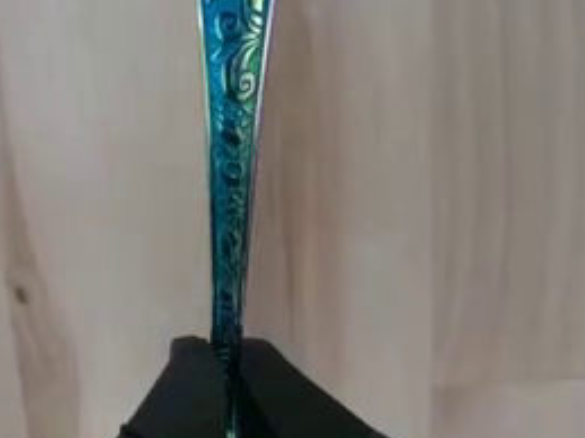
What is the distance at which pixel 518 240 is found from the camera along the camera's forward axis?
0.17 metres

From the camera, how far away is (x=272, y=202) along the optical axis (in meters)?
0.16

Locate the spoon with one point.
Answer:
[233, 41]

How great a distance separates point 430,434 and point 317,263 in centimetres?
4.9

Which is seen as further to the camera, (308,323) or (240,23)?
(308,323)

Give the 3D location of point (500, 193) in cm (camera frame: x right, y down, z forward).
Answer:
(4.3, -0.5, 16.5)

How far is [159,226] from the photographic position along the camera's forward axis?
6.10 inches

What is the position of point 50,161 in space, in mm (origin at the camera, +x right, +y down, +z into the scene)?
(-51, -12, 149)

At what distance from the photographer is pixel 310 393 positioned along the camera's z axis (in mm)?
86

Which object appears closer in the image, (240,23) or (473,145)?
(240,23)

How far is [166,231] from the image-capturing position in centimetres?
15.5

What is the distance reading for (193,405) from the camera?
0.08 m

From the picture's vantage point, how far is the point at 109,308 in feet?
0.51

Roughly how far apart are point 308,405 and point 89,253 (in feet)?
0.28

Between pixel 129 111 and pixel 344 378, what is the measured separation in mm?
76

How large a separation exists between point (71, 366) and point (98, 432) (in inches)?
0.67

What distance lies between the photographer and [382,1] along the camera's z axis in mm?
154

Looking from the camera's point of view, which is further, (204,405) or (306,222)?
(306,222)
